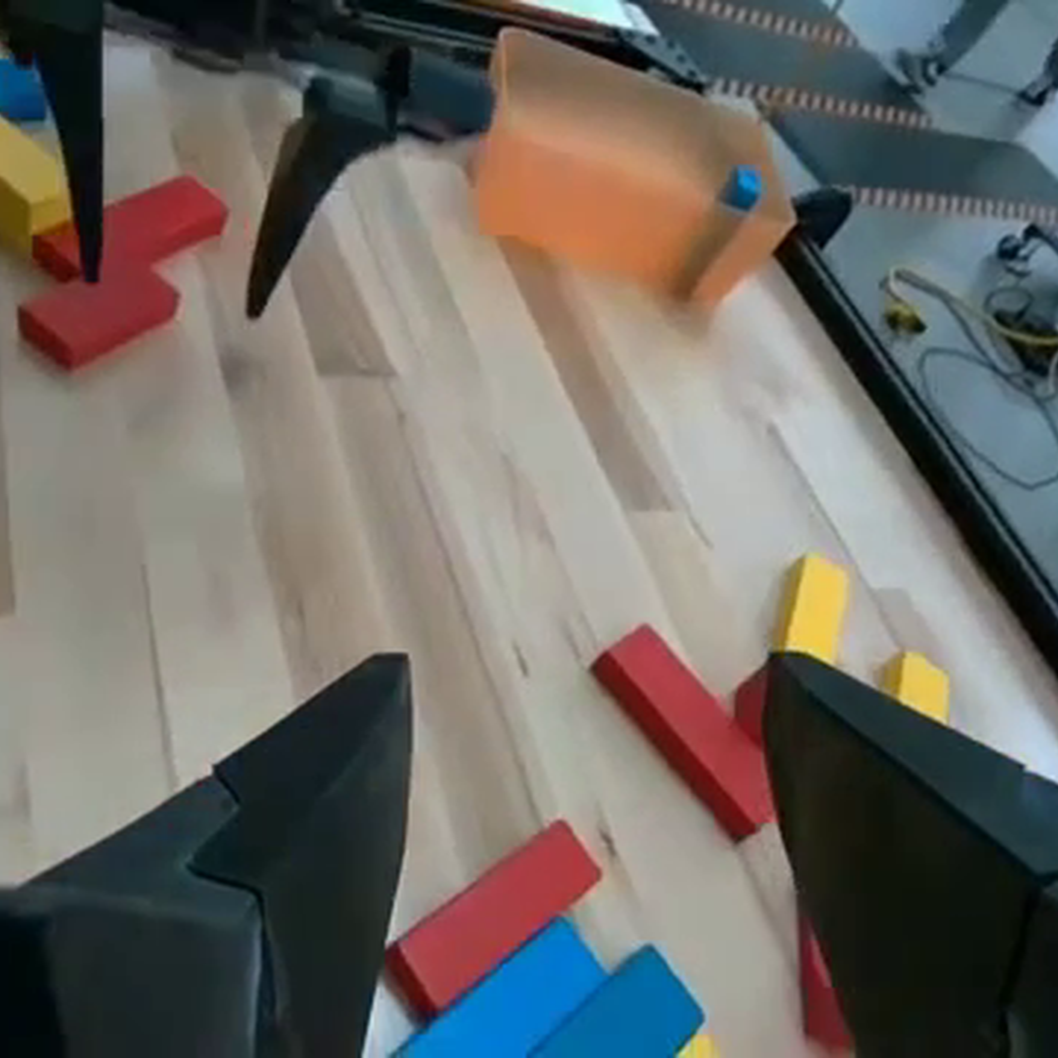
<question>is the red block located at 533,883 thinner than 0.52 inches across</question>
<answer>No</answer>
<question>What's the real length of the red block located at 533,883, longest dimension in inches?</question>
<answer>3.0</answer>
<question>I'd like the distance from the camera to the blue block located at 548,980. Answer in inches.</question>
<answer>11.7</answer>
